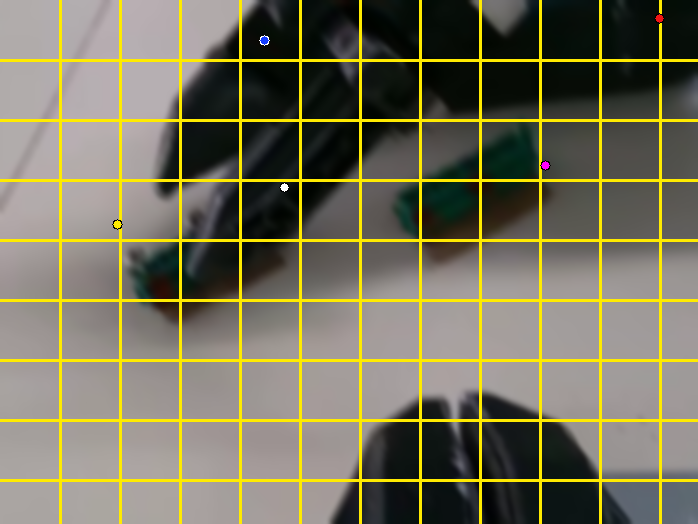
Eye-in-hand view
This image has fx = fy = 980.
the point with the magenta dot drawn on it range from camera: 12.3 in
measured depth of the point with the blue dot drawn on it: 11.2 in
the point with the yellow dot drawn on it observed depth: 12.9 in
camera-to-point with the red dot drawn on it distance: 12.0 in
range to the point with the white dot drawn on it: 10.8 in
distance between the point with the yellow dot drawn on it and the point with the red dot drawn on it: 7.3 in
